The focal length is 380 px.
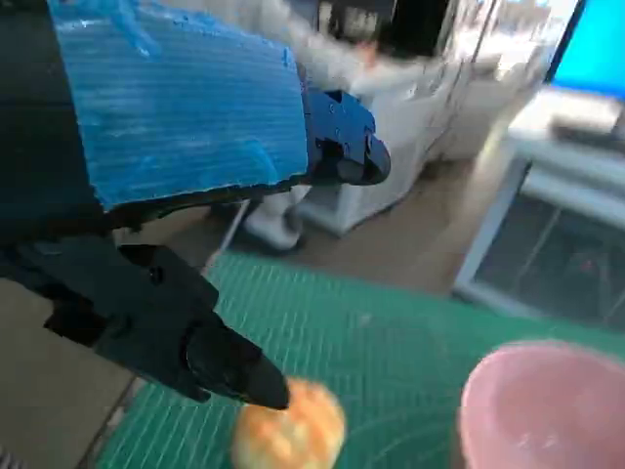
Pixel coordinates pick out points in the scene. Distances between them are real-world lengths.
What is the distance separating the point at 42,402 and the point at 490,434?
0.98 metres

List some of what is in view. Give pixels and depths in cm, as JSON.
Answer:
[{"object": "round bread roll", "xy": [289, 431], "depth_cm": 22.1}]

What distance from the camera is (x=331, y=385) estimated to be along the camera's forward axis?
1.015 feet

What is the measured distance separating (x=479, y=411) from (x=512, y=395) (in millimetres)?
34

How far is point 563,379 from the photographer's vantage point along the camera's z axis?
26.9 centimetres

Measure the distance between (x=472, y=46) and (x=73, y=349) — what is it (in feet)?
6.16

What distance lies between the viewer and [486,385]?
26.1cm

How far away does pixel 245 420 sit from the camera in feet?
0.76

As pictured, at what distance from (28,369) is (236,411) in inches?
36.54

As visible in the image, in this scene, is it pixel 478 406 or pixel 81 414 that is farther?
pixel 81 414

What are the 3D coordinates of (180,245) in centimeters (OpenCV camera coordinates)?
(-43.9, 2.9, 128.2)

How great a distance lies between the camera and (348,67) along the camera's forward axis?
1076 millimetres

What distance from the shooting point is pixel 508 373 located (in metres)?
0.27

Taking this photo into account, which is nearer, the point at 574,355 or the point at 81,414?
the point at 574,355

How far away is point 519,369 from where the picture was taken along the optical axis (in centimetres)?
26.9

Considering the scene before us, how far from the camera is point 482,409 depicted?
0.860 feet

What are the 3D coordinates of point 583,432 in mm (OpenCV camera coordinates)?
(192, 138, 268)

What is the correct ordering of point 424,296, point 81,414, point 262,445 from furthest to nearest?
point 81,414 → point 424,296 → point 262,445
